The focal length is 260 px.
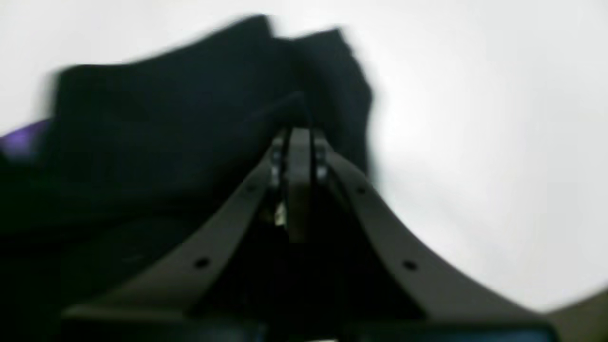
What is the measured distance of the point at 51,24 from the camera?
178mm

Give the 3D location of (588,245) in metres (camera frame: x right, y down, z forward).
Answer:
(0.223, 0.058, 0.200)

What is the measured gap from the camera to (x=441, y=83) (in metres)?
0.194

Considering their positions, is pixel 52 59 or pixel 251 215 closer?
pixel 251 215

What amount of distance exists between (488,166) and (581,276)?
0.386 ft

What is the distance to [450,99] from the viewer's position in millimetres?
194

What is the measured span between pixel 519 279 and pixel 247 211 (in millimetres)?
236

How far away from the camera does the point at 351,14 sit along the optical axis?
18.8 centimetres

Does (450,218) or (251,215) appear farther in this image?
(450,218)

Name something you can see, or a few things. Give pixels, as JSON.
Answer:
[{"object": "bunched black T-shirt", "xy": [166, 142]}]

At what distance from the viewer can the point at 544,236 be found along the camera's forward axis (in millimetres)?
201

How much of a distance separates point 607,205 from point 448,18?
191mm

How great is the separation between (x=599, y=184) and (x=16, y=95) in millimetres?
440

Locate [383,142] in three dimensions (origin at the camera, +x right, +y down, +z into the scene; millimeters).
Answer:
(58, -22, 194)

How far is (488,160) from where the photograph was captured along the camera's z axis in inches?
7.76

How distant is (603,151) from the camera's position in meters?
0.198

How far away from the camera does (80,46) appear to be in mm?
179
